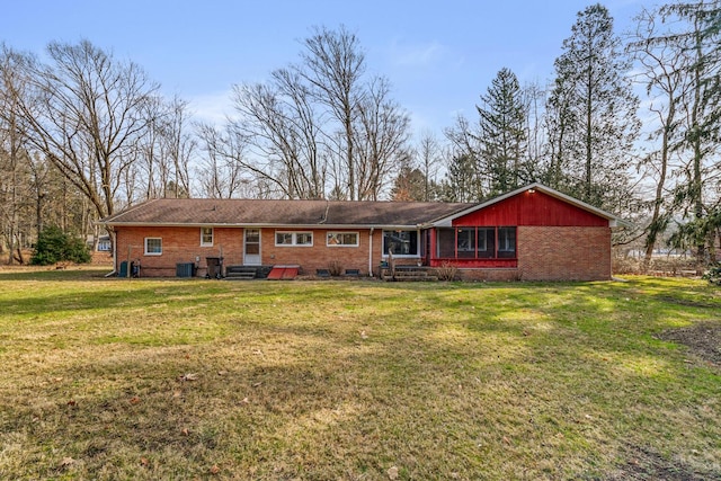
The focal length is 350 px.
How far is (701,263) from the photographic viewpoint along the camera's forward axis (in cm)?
1698

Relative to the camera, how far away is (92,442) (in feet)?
9.87

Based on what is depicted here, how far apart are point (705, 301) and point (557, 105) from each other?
1746cm

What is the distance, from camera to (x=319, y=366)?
4793 millimetres

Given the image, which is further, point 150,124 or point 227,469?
point 150,124

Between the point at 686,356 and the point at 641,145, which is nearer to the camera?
the point at 686,356

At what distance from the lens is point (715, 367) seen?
493 centimetres

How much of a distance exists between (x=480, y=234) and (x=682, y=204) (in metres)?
9.82

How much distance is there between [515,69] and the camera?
26422 mm

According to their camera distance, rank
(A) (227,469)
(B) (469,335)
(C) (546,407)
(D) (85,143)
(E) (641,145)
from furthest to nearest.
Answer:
(D) (85,143) > (E) (641,145) > (B) (469,335) > (C) (546,407) > (A) (227,469)

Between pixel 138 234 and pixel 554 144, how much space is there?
26011 mm

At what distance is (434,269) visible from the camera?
15844 millimetres

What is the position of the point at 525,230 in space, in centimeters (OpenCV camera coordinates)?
(751, -46, 1605)

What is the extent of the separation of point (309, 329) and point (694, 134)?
11.9 meters

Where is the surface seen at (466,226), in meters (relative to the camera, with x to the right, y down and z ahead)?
(4.91, -0.62, 16.25)

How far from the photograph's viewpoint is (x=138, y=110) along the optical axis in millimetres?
25953

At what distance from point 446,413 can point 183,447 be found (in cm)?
242

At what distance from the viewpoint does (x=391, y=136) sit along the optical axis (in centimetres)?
3102

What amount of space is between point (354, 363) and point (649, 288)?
1362 centimetres

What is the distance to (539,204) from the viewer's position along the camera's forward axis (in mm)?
15969

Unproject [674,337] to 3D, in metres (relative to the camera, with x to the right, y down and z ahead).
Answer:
(5.73, 1.77, 6.45)

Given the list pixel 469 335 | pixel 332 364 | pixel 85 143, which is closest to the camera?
pixel 332 364

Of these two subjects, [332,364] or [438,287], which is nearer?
[332,364]
